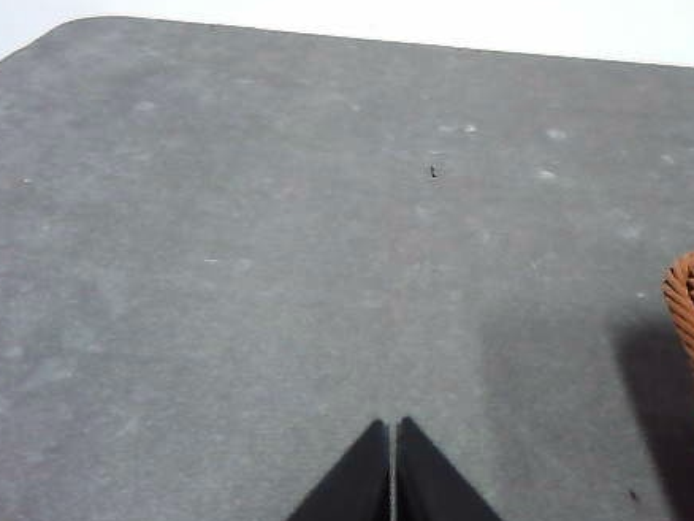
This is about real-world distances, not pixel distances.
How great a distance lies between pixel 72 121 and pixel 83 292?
0.21 metres

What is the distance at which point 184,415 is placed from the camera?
288 millimetres

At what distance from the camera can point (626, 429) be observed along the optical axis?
0.29 metres

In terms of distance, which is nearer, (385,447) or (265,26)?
(385,447)

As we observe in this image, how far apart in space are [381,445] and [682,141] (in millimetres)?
518

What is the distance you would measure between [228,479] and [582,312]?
19.3cm

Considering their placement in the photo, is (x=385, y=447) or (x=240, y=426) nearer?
(x=385, y=447)

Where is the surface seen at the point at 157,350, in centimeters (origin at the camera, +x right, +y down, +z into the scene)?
(-8.2, 3.9, 32.0)

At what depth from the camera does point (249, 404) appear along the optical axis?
0.29 meters

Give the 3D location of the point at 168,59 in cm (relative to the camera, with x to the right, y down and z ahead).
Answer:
(-15.5, -17.6, 64.7)

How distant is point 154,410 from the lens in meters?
0.29

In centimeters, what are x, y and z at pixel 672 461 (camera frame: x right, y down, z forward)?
(12.8, 7.9, 27.6)

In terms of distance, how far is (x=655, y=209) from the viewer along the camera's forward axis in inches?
17.80

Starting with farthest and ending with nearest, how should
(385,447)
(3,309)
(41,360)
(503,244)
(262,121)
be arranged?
1. (262,121)
2. (503,244)
3. (3,309)
4. (41,360)
5. (385,447)

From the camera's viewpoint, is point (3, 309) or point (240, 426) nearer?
point (240, 426)

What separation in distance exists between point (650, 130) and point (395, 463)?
0.52 m

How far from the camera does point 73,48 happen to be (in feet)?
2.17

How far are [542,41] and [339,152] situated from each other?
325mm

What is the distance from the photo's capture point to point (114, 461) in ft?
0.88

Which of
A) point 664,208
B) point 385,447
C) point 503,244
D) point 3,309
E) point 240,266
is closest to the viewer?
point 385,447

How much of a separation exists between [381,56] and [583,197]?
301 millimetres

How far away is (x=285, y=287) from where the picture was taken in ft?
1.20

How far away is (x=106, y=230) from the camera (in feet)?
1.31
